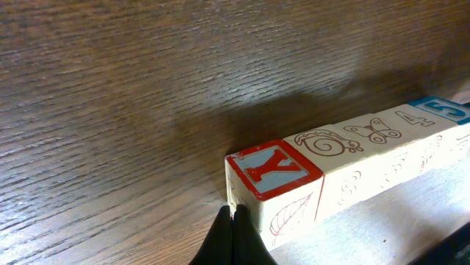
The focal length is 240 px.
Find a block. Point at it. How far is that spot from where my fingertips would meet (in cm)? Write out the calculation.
Where the fingertips would meet: at (233, 217), depth ~ 9.5 cm
Block: at (275, 179), depth ~ 9.2 cm
Forward = object depth - fingertip depth = 9.2 - 9.5 = -0.3 cm
Right of the fingertips ~ 1.6 cm
Down from the fingertips ~ -1.6 cm
Straight-line distance = sqrt(forward**2 + right**2 + down**2) = sqrt((-0.3)**2 + 1.6**2 + (-1.6)**2) = 2.3 cm
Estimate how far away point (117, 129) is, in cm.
8.0
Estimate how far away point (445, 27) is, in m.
0.131
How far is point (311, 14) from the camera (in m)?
0.091
